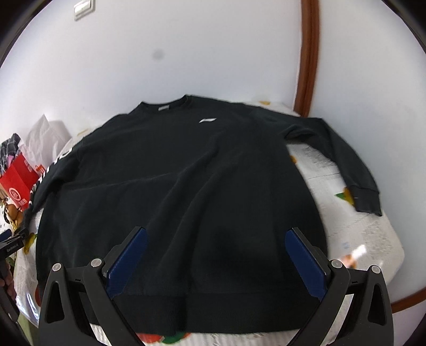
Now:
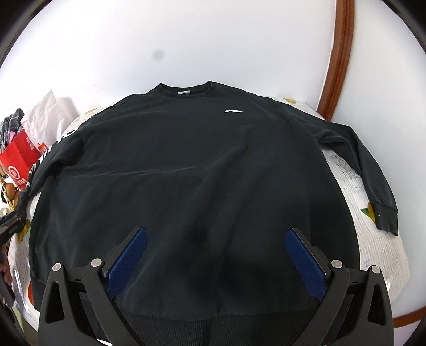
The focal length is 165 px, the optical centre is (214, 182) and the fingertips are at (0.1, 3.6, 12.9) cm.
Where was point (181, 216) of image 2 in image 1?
[159, 214]
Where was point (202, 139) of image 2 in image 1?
[178, 148]
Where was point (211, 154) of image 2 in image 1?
[185, 160]
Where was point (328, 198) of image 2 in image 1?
[292, 187]
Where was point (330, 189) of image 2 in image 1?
[294, 179]
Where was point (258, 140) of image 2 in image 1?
[227, 144]
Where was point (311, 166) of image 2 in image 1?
[276, 160]
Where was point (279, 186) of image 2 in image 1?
[244, 182]
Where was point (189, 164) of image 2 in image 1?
[167, 171]
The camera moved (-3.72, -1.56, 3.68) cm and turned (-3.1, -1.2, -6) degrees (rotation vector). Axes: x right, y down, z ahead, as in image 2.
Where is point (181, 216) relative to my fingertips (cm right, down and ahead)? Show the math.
Match in image 1: (159, 214)
Lens distortion: too large to triangulate
Depth ≈ 17.7 cm
Right of the camera ≈ -3.7 cm
Down from the camera ≈ 3.8 cm
From the fingertips = (right, down, depth) − fingertips = (-3.7, 3.8, 17.7) − (0.1, 3.6, 12.9) = (-3.8, 0.2, 4.8) cm
Between the fingers? no
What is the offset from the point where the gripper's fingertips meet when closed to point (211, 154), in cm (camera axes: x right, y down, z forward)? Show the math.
Match in image 1: (185, 160)
Lens distortion: small
Without the rotation = (185, 160) rotated by (3.1, 1.2, 6) degrees = (191, 148)
Shift in x = 191 − 211 = -20 px
Pixels from centre = 191 − 214 = -23 px
Depth = (focal length × move right − pixels from centre × move ahead) / shift = (165 × (-3.72) − (-23) × 3.68) / (-20) = (-613.8 − (-84.64)) / (-20) = -529.16 / (-20) = 26.5 cm
Right of the camera = (x − centre x) × depth / focal length = (211 − 214) × 26.5 / 165 = -0.5 cm
Down from the camera = (y − centre y) × depth / focal length = (154 − 182) × 26.5 / 165 = -4.5 cm
From the fingertips = (right, down, depth) − fingertips = (-0.5, -4.5, 26.5) − (0.1, 3.6, 12.9) = (-0.6, -8.1, 13.6) cm
Between the fingers? no
